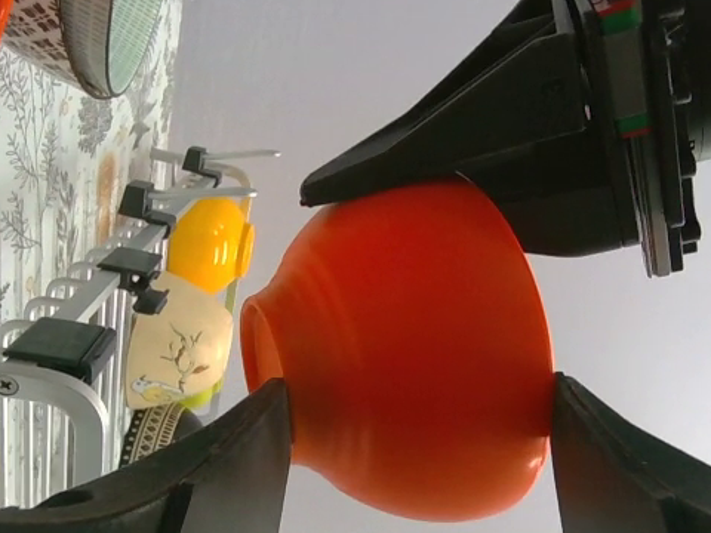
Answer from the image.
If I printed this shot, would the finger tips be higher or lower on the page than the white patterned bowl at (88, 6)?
The finger tips are lower in the shot.

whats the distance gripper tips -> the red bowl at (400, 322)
I'd put it at 3 centimetres.

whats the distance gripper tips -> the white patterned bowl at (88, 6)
I'd put it at 16 centimetres.

